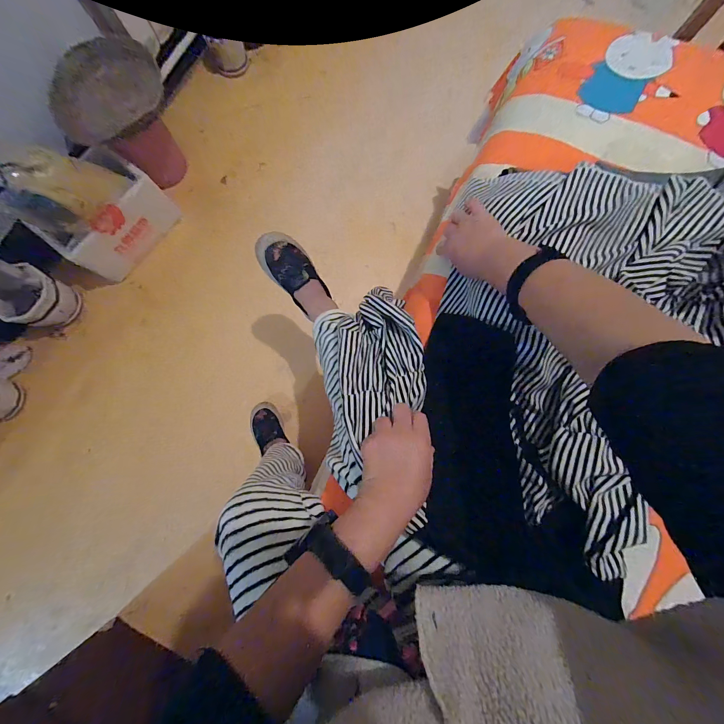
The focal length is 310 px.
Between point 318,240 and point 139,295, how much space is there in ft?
2.182

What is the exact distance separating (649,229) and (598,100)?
27.6 centimetres

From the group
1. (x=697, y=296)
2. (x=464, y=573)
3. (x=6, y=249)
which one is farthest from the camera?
(x=6, y=249)

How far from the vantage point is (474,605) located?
229mm

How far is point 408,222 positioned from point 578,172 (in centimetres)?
68.5

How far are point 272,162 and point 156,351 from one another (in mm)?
848

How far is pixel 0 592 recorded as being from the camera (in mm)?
942

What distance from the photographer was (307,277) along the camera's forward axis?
67.8 cm

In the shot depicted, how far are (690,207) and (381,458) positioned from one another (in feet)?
1.737

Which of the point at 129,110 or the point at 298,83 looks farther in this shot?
the point at 298,83

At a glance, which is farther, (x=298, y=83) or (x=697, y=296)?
(x=298, y=83)

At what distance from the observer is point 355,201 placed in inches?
42.93

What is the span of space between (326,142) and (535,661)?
1.402 metres

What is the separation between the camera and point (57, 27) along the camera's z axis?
865 mm

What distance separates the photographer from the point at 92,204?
0.858 metres

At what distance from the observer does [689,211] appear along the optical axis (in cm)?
41.9

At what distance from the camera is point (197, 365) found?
1.326 m

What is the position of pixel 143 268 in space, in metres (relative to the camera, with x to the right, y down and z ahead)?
(-0.739, -0.316, 1.054)

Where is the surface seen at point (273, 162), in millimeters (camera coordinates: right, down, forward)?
(-325, -733, 1147)

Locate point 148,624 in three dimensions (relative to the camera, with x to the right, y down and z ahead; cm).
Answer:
(-61.3, 75.6, 89.8)

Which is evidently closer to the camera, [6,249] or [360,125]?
[6,249]

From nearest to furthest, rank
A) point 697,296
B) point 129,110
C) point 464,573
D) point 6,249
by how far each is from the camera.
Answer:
point 464,573
point 697,296
point 6,249
point 129,110

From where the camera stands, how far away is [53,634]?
0.951m
